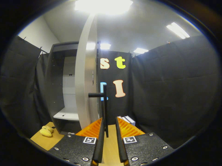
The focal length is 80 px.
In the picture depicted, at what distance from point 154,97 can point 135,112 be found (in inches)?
17.39

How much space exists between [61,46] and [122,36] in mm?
2208

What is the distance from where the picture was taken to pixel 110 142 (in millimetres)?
467

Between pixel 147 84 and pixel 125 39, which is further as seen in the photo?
pixel 125 39

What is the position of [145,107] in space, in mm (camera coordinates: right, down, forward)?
(508, 419, 990)

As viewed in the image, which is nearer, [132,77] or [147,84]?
[147,84]

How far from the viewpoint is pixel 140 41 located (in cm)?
216.4

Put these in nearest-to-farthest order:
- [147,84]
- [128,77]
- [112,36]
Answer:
[147,84] → [128,77] → [112,36]

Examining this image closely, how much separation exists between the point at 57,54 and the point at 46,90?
338 millimetres

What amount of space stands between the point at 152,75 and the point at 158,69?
5.75 inches

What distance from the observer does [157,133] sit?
662 mm

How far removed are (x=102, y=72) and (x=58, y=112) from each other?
94.7 cm

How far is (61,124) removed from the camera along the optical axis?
45.4cm

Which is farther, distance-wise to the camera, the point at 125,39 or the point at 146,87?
the point at 125,39

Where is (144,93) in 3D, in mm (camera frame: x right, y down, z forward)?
(501, 174, 1058)

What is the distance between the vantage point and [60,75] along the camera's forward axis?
0.608 meters

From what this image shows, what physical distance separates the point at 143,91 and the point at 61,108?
1102 mm

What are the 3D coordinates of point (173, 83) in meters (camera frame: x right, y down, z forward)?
(0.727, -0.009, 0.657)

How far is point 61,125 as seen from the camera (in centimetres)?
45.7

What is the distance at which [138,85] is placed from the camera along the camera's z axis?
118.1cm

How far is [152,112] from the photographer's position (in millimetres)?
858

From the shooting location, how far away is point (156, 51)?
2.943 feet

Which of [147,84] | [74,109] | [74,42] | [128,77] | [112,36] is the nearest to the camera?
[74,42]
